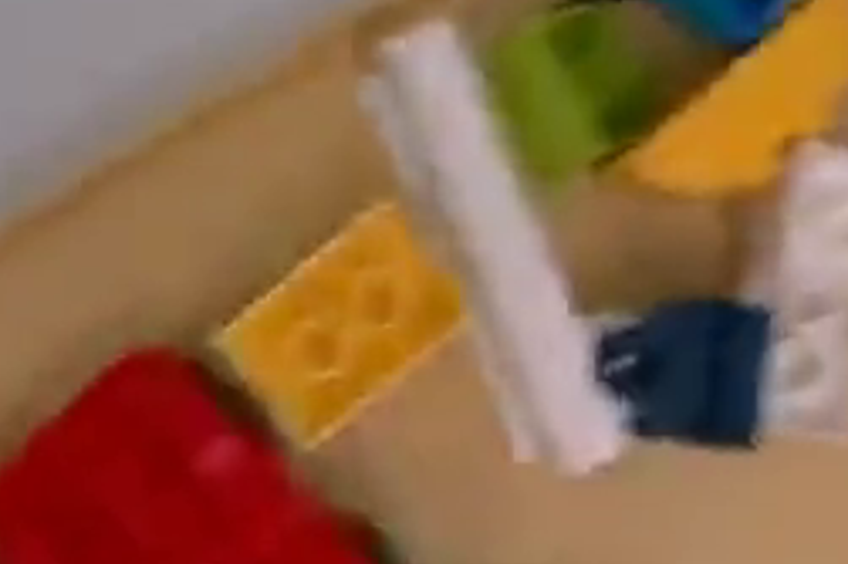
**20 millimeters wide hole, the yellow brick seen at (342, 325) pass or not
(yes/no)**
no

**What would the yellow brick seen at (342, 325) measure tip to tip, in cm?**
4.8 centimeters

